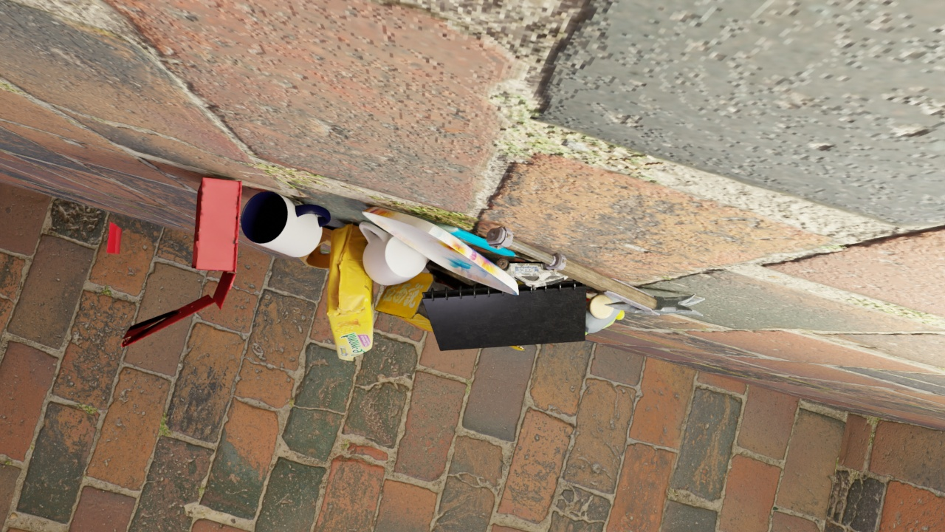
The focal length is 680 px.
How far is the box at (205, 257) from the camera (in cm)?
100.8
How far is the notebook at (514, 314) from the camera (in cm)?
101.0
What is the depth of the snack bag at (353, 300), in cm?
115.0
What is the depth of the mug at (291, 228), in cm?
100.5
